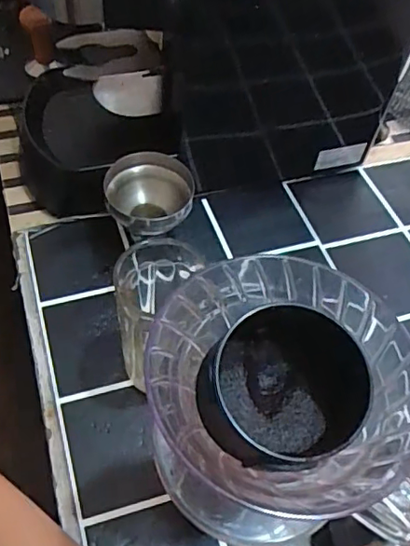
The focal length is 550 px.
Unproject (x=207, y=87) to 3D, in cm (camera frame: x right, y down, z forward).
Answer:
(0.2, -20.7, 60.6)

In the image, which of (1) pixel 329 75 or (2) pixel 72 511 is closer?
(2) pixel 72 511

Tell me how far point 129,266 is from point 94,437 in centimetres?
15.1

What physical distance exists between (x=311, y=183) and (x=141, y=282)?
29.8 centimetres

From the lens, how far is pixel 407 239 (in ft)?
1.979

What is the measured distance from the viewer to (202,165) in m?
0.693

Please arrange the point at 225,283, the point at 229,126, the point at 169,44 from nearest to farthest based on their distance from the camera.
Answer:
the point at 225,283
the point at 169,44
the point at 229,126

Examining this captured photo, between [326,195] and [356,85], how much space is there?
5.60 inches

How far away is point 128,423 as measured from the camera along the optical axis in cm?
46.3

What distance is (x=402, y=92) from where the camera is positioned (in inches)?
28.67

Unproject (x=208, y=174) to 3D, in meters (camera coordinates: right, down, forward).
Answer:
(0.004, -0.126, 0.704)

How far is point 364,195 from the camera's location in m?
0.631

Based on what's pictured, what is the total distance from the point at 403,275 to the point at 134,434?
313mm

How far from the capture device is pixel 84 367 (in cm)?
48.7

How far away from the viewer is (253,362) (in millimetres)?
275

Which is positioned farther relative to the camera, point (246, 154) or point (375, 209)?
point (246, 154)

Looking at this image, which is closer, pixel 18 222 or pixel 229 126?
pixel 18 222

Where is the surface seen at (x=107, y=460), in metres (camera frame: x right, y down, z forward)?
(-0.079, 0.151, 0.443)

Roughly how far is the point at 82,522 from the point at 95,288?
20.6 centimetres

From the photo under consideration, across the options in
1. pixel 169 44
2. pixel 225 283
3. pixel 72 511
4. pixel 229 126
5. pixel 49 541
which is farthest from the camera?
pixel 229 126

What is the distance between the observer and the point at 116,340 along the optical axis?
1.653 feet

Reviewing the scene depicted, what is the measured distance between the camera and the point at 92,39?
54.2 centimetres

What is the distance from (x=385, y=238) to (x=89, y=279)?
0.316 m
